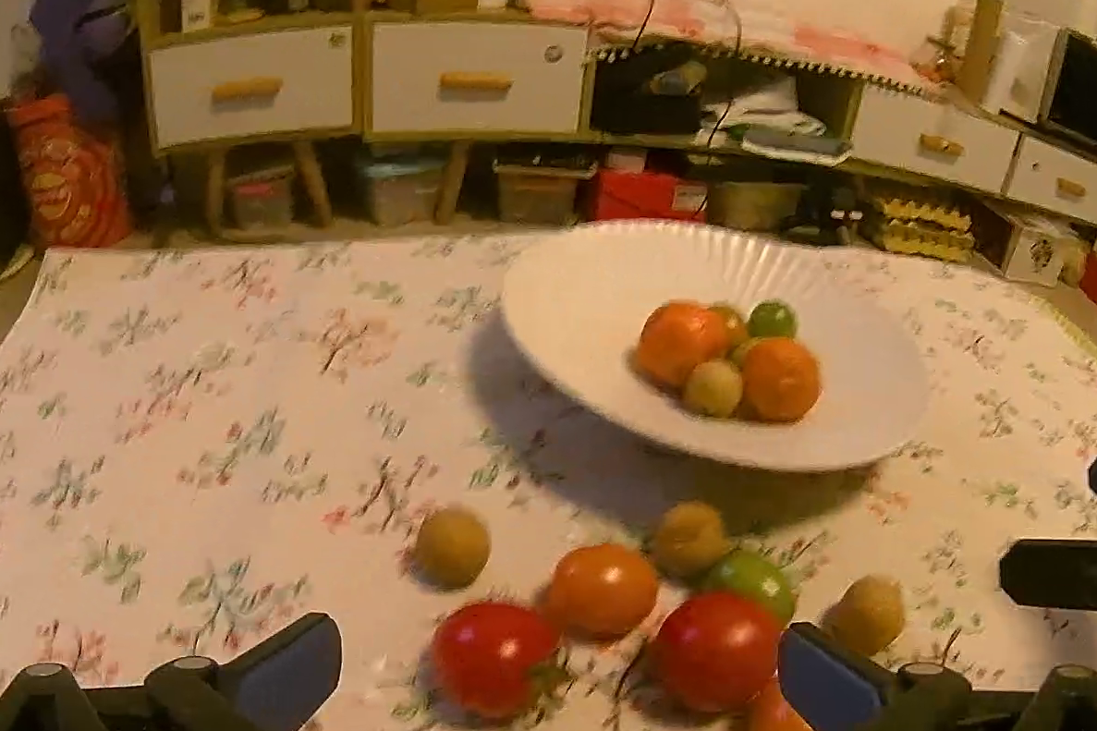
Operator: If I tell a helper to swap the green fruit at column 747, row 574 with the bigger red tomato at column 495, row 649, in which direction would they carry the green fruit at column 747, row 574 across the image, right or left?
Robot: Left
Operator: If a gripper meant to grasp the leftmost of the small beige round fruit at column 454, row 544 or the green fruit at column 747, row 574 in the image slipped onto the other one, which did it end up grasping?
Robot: The green fruit
